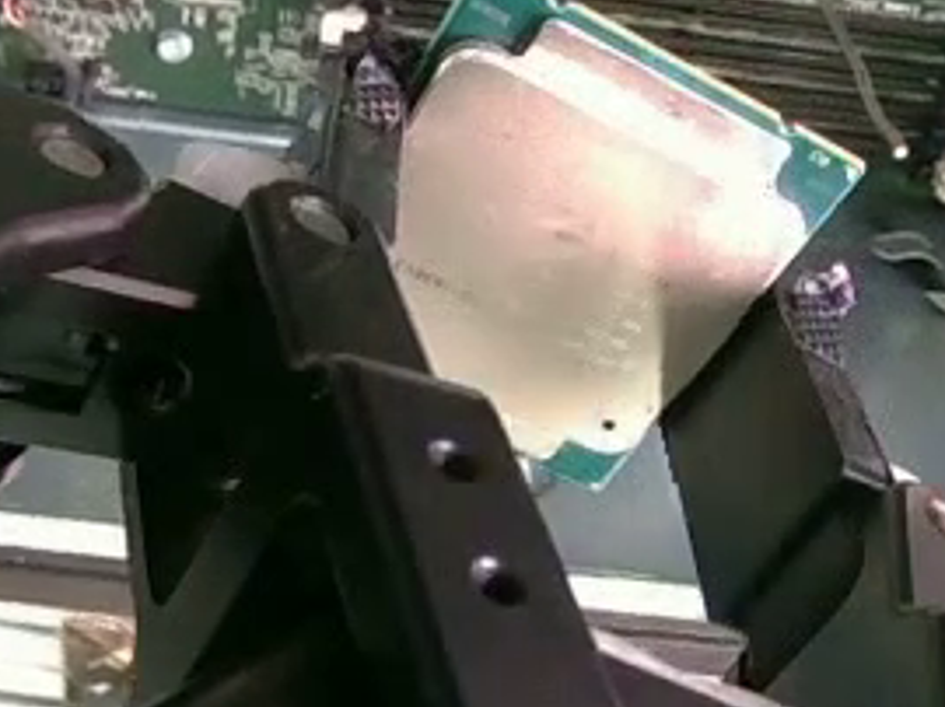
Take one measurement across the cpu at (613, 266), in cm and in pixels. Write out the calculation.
True size ≈ 4.2 cm
Edge pixels: (400, 146), (729, 332)
Apparent size = sqrt((729 - 400)^2 + (332 - 146)^2) = 378 px
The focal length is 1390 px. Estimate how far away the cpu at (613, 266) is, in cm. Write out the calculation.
Distance = focal length * true size / apparent size = 1390 * 4.2 / 378 = 15.4 cm
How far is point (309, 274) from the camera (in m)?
0.11
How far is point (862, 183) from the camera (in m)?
0.34
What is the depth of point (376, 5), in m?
0.31
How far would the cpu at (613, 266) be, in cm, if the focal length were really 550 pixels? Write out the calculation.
Distance = focal length * true size / apparent size = 550 * 4.2 / 378 = 6.1 cm
